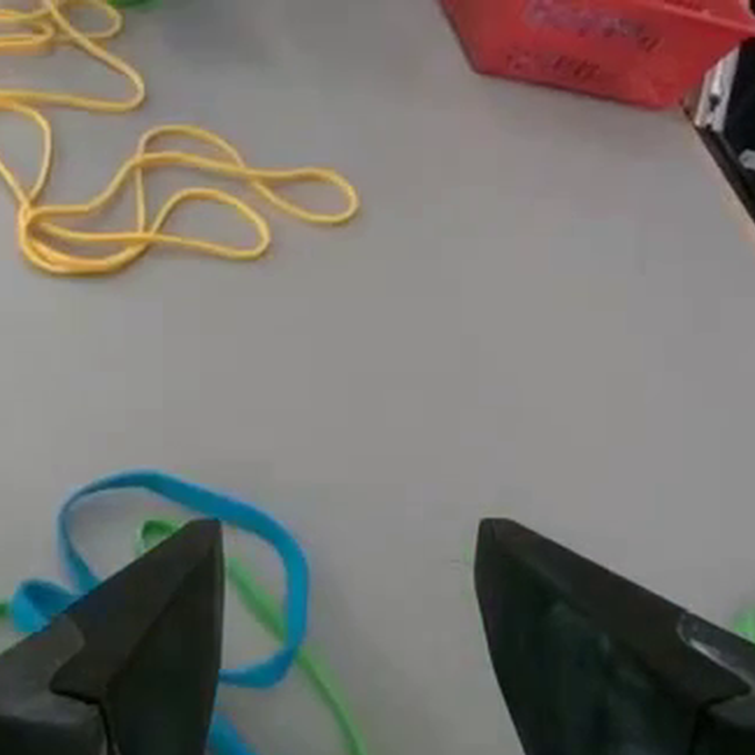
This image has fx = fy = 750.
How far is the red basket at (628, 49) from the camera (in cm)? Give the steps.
Physical size ≈ 13.6 cm
Opposite edges: (465, 53), (725, 53)
Size in the image = 725 - 465 = 260 px
Distance = focal length * physical size / size in the image = 750 * 13.6 / 260 = 39.2 cm
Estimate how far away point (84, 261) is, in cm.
22.9
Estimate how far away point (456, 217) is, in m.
0.307
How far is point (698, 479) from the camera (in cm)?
26.0
